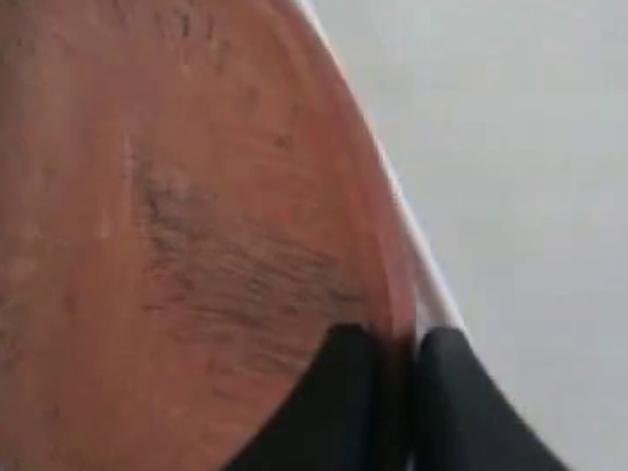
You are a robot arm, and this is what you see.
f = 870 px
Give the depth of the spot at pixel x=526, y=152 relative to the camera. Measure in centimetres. 24.5
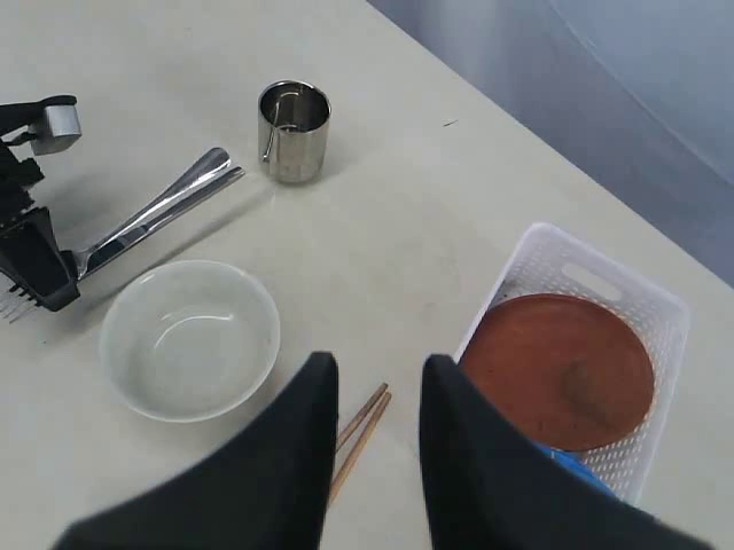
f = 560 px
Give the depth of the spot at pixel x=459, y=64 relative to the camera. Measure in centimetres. 105.2
